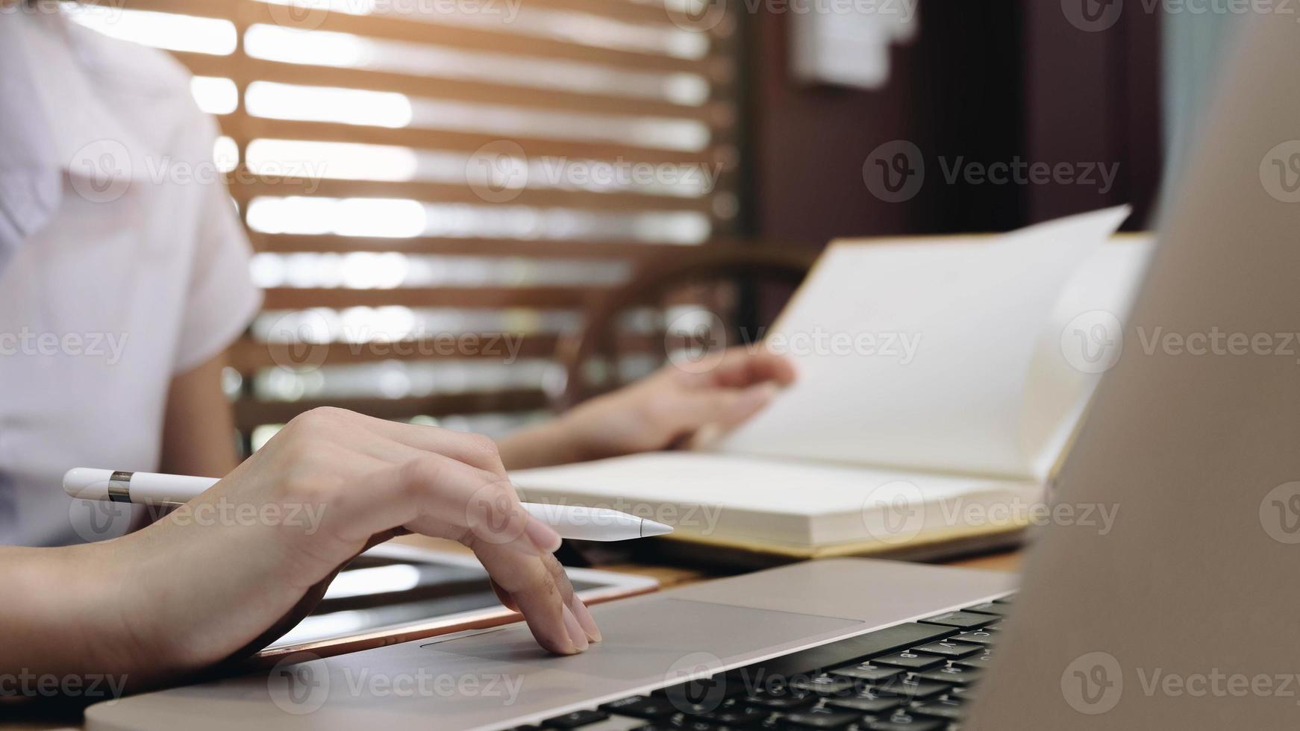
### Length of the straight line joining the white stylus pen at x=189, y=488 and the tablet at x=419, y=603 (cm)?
8 centimeters

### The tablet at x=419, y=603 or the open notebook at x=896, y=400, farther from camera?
the open notebook

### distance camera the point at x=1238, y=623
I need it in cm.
32 centimeters

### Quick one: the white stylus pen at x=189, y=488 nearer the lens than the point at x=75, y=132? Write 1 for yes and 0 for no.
1

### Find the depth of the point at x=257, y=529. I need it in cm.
45 centimeters

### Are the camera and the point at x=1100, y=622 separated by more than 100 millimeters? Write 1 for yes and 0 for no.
1

